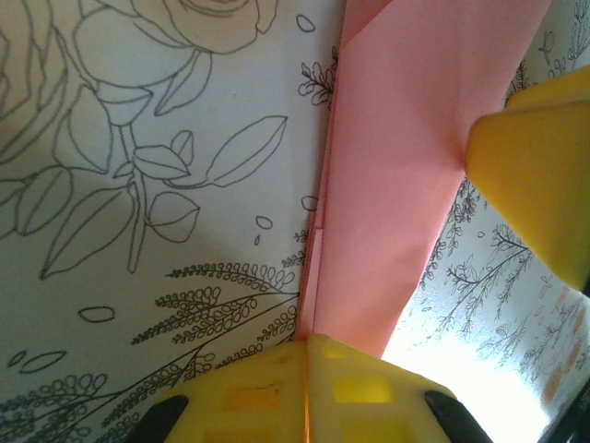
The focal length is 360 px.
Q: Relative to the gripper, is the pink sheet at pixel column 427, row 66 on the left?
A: no
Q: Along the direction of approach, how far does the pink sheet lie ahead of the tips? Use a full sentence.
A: The fingertips would draw even with the pink sheet after a forward move of 2.5 centimeters.
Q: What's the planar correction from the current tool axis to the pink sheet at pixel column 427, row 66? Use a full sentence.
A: To center the pink sheet at pixel column 427, row 66 on the tool axis, the gripper moves 2.9 centimeters to the right and 6.8 centimeters up.
